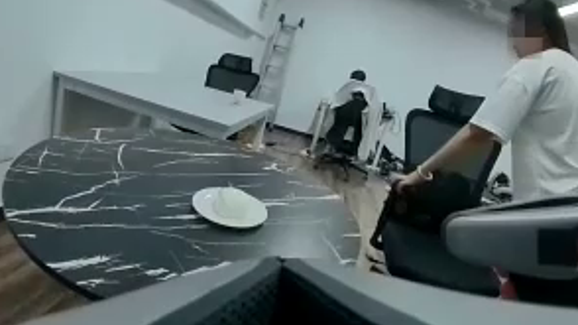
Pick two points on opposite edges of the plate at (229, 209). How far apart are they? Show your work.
Actual size ≈ 15.9 cm
Edge pixels: (193, 195), (265, 219)
Size in pixels = sqrt((265 - 193)^2 + (219 - 195)^2) = 76 px
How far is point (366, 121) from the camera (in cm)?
304.6
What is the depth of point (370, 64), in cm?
465.9
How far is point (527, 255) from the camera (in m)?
0.112
